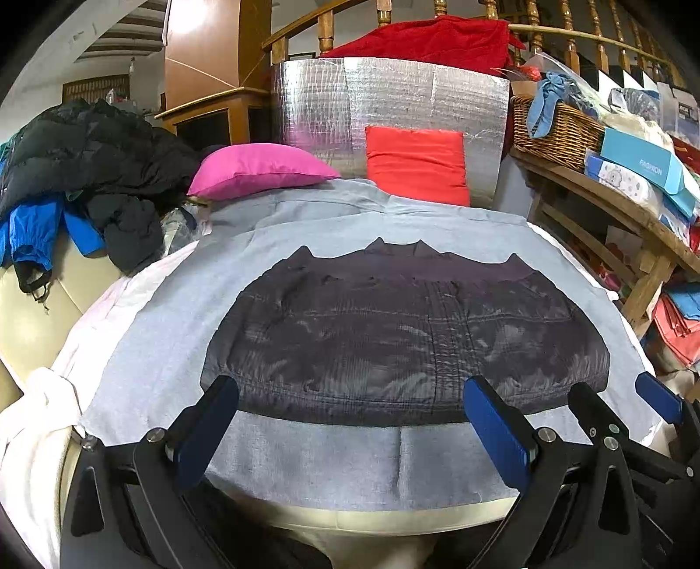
the point at (411, 264) → the silver foil panel located at (393, 96) length (millimeters): 812
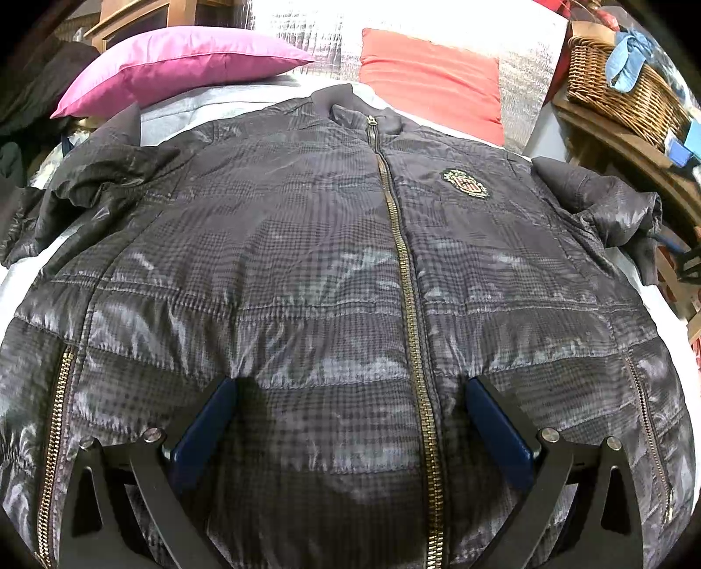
the crest badge located at (465, 183) → the brass zipper located at (401, 263) length (millimeters): 150
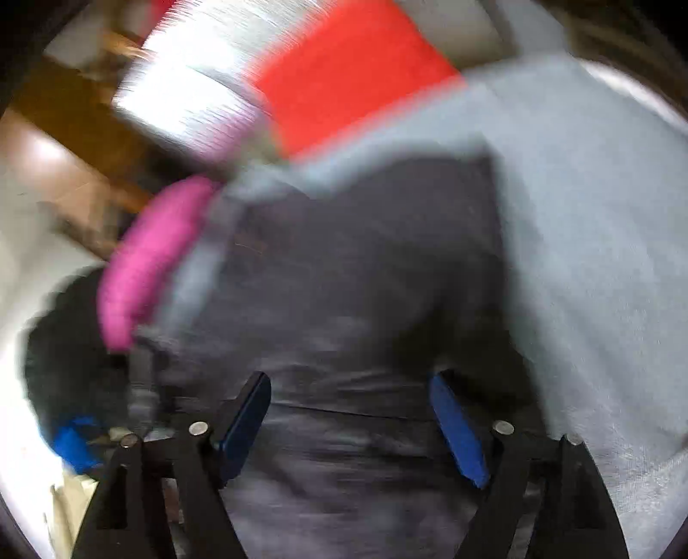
the point at (367, 102) → the point at (219, 163) length (millimeters): 609
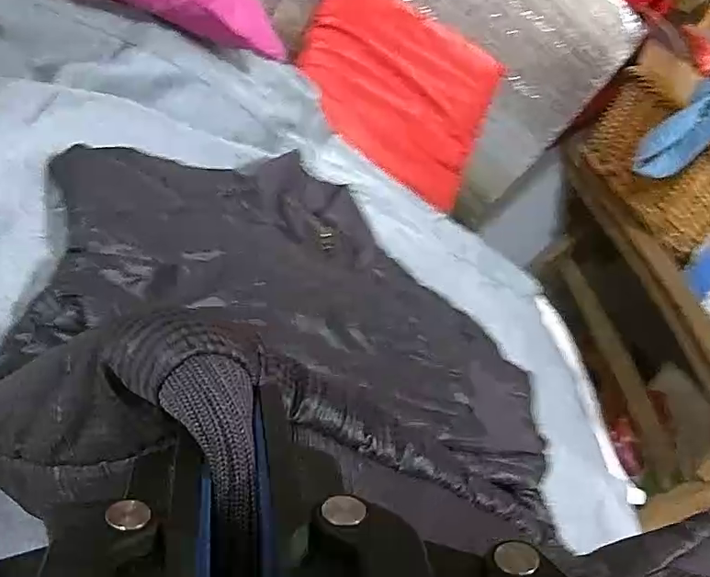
the orange-red cushion located at (395, 76) → the dark grey quilted puffer jacket located at (225, 269) length (millimeters): 708
